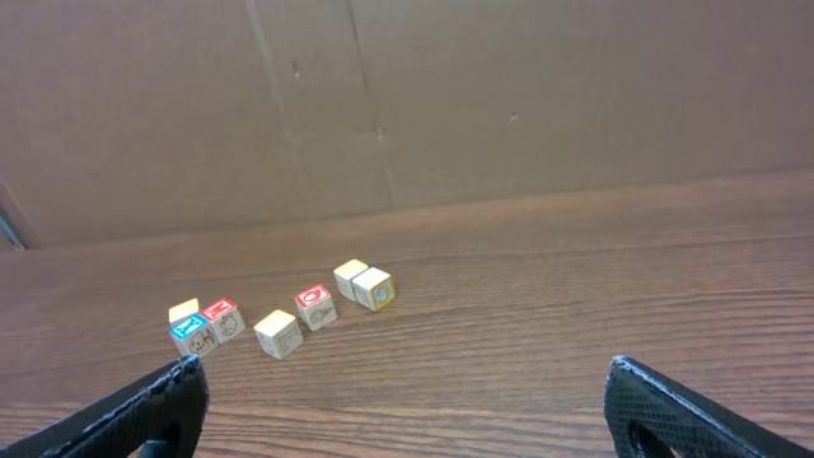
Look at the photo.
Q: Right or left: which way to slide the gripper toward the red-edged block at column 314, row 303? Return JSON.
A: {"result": "left"}
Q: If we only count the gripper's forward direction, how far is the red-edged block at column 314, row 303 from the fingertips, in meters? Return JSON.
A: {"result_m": 0.274}
